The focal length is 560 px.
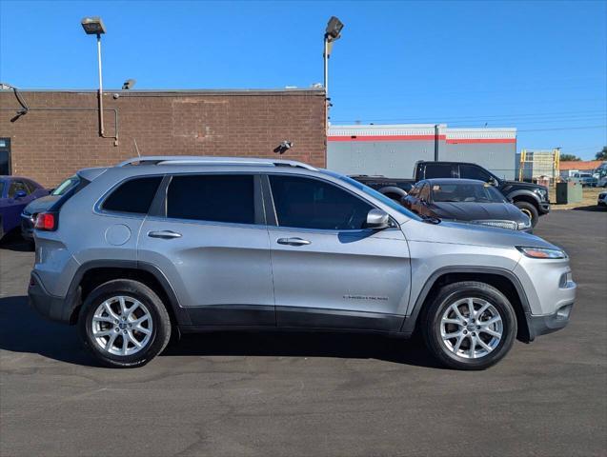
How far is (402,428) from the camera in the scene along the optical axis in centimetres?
393

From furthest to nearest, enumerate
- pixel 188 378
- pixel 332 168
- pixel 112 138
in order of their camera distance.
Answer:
pixel 332 168
pixel 112 138
pixel 188 378

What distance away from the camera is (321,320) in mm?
4941

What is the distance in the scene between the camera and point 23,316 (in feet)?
22.6

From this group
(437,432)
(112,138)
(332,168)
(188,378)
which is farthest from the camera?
(332,168)

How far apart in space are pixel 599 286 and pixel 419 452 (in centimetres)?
682

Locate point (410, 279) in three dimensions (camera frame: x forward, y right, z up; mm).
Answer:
(4906, 941, -449)

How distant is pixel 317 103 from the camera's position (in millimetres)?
17922

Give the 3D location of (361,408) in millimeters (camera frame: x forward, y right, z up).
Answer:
(4254, 444, -1380)

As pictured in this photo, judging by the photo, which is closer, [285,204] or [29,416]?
[29,416]

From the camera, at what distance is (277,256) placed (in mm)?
4910

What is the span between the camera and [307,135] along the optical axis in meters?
18.0

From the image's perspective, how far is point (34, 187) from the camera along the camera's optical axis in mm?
14141

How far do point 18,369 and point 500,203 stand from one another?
348 inches

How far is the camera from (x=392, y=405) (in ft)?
14.2

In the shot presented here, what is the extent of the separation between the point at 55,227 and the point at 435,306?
3.54 m

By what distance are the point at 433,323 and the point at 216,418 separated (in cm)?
206

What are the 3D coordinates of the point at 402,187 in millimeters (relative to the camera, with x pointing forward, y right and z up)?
(16438, 2927, 1224)

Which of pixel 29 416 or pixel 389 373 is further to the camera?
pixel 389 373

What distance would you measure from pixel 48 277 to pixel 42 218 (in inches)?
22.1

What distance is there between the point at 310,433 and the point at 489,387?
174cm

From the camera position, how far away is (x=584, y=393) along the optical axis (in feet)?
15.0
